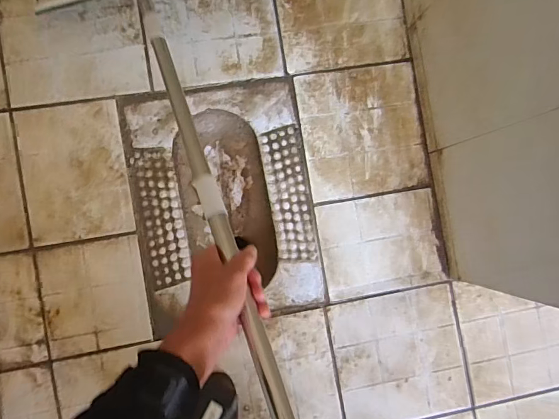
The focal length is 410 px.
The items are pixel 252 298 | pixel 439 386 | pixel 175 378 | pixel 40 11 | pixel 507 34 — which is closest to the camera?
pixel 175 378

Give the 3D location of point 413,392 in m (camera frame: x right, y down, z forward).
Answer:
(0.317, 0.432, 0.966)

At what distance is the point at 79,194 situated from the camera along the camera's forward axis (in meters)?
0.923

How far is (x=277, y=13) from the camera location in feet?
3.157

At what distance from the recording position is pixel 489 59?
72.7cm

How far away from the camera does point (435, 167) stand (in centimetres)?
96.6

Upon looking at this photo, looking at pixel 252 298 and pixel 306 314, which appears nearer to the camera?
pixel 252 298

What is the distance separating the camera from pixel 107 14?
925 mm

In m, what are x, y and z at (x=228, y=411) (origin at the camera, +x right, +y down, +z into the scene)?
(-0.047, 0.185, 0.375)

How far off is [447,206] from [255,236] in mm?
466

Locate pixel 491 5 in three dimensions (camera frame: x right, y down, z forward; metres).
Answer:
(0.373, -0.358, 0.719)

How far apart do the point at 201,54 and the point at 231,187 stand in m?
0.330

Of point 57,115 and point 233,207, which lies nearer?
point 57,115

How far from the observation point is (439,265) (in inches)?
38.30

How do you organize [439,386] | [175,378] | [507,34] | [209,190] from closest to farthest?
[175,378], [209,190], [507,34], [439,386]

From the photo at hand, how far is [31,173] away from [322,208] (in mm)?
657

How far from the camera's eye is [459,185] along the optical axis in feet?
2.884

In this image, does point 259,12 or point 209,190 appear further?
point 259,12

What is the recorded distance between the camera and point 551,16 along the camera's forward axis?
0.608 m

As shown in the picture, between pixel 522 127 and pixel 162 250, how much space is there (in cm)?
75.4

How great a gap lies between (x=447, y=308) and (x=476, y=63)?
55.5 centimetres

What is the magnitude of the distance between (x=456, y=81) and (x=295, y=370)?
2.372 feet

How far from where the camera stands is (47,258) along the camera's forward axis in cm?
91.1
